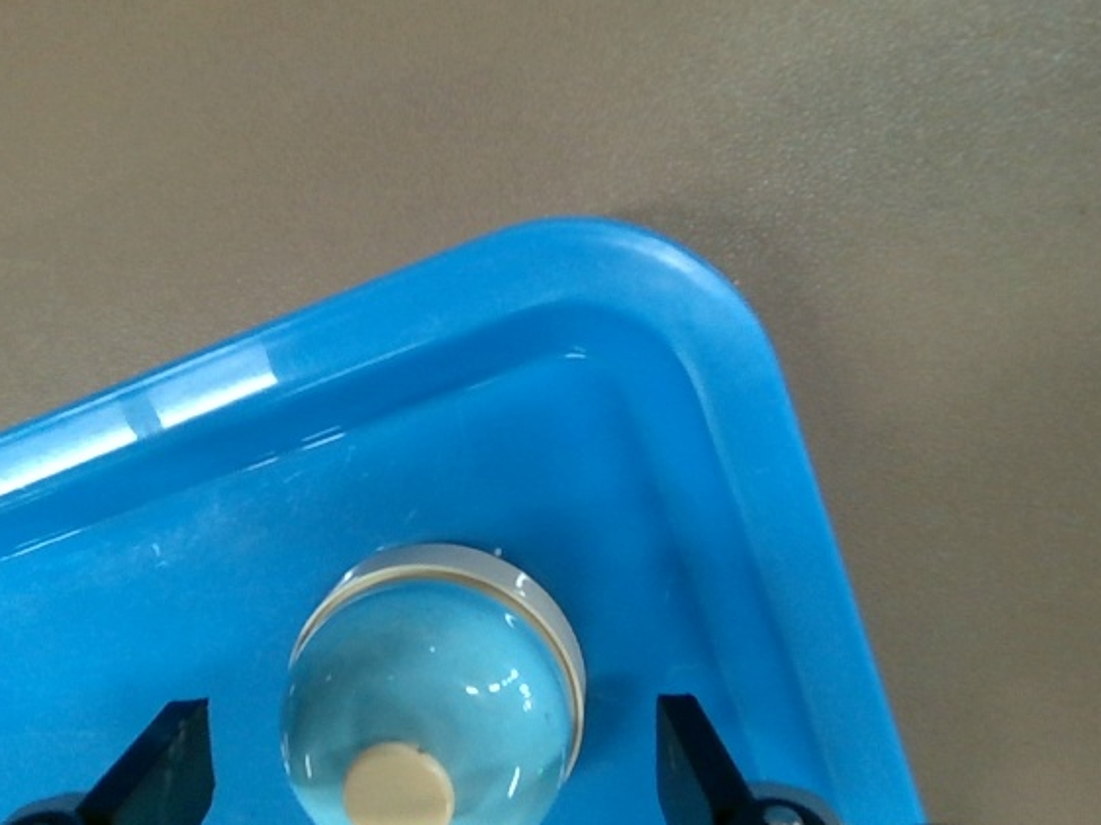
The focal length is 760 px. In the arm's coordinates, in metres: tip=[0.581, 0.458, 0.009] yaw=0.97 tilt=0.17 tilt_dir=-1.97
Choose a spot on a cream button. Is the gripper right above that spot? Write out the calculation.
Cream button: pixel (396, 792)
Going straight down, the gripper lands at: (432, 710)
Gap right in the image ≈ 0.001 m
Gap up in the image ≈ 0.003 m
Image right, in the arm's axes = (cos(yaw), sin(yaw)) = (cos(0.97), sin(0.97)) = (0.565, 0.825)
Image up, in the arm's axes = (-sin(yaw), cos(yaw)) = (-0.825, 0.565)
Move = gap right × image right + gap up × image up = 0.001 × (0.565, 0.825) + 0.003 × (-0.825, 0.565) = (-0.002, 0.003) m
New position = tip + move = (0.581, 0.458) + (-0.002, 0.003) = (0.579, 0.461) m
Distance to move = √((-0.002)² + 0.003²) = 0.004 m
Lined up (within 0.02 m)? 0.004 < 0.02, so yes
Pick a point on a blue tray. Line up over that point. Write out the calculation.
Blue tray: pixel (553, 396)
Going straight down, the gripper lands at: (432, 710)
Gap right in the image ≈ 0.025 m
Gap up in the image ≈ 0.067 m
Image right, in the arm's axes = (cos(yaw), sin(yaw)) = (cos(0.97), sin(0.97)) = (0.565, 0.825)
Image up, in the arm's axes = (-sin(yaw), cos(yaw)) = (-0.825, 0.565)
Move = gap right × image right + gap up × image up = 0.025 × (0.565, 0.825) + 0.067 × (-0.825, 0.565) = (-0.041, 0.058) m
New position = tip + move = (0.581, 0.458) + (-0.041, 0.058) = (0.540, 0.516) m
Distance to move = √((-0.041)² + 0.058²) = 0.071 m
Lined up to begin with (within 0.02 m)? 0.071 ≥ 0.02, so no
